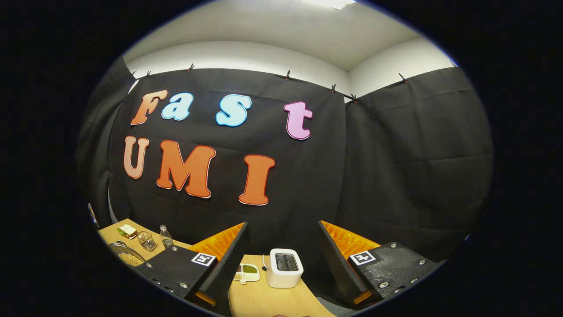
- So how far away from us is the toaster at (x=285, y=267) in this picture?
- 15.1 in.
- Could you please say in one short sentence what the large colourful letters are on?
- The large colourful letters are on a black curtain.
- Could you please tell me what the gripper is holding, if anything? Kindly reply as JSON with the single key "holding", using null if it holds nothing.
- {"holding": null}
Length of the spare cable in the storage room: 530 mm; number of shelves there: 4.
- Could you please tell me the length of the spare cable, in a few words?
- 530 mm
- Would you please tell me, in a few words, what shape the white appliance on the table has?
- Boxy with rounded corners
- Estimate how far from the lens the spot at pixel (x=204, y=80) is.
- 26.9 in.
